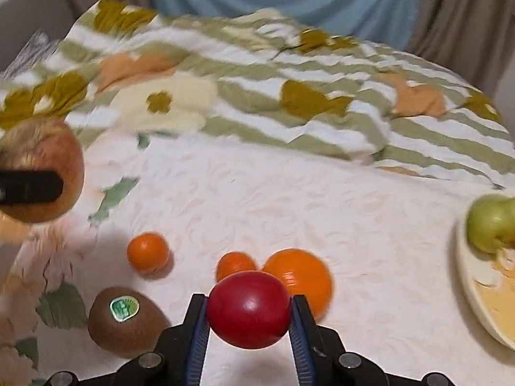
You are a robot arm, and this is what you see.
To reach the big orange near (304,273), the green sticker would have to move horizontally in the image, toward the right.
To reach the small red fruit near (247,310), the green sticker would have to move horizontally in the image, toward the right.
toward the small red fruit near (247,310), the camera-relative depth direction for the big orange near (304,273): closer
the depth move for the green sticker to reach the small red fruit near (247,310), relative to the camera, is closer
